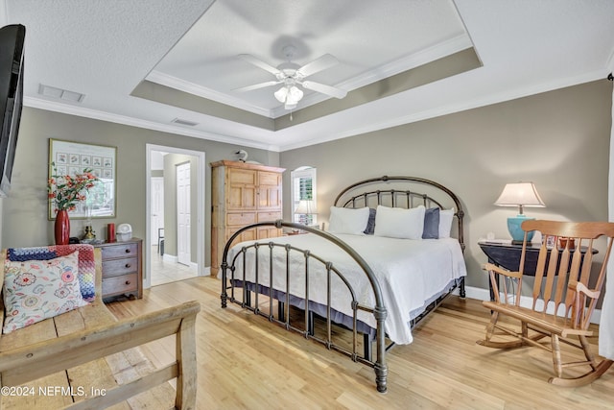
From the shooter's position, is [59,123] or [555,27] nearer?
[555,27]

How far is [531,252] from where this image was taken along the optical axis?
2.60 meters

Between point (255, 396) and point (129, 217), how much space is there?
10.5 ft

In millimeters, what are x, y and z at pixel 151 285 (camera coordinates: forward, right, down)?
(4172, -2329, 1204)

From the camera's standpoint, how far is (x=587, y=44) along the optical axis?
226 cm

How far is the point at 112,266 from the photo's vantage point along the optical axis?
338 cm

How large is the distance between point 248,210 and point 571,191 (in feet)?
14.0

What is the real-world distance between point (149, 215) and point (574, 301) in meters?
4.69

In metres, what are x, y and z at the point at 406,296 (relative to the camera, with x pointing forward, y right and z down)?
(2.00, 0.71, 0.65)

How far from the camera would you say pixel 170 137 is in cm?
432

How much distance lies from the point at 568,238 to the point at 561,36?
156 centimetres

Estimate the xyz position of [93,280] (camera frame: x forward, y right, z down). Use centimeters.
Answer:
(219, -167, 59)

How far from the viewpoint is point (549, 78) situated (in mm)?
2844

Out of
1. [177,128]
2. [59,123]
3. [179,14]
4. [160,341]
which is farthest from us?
[177,128]

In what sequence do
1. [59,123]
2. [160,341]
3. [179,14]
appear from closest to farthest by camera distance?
1. [179,14]
2. [160,341]
3. [59,123]

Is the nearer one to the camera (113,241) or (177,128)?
(113,241)

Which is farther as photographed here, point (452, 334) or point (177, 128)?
point (177, 128)

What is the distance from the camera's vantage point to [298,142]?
5.49 meters

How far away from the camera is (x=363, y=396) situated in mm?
1733

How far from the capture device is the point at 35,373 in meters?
0.70

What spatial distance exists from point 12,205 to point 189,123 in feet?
7.26

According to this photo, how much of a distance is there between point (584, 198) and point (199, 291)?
4556mm

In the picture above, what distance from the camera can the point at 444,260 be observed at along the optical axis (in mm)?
2809
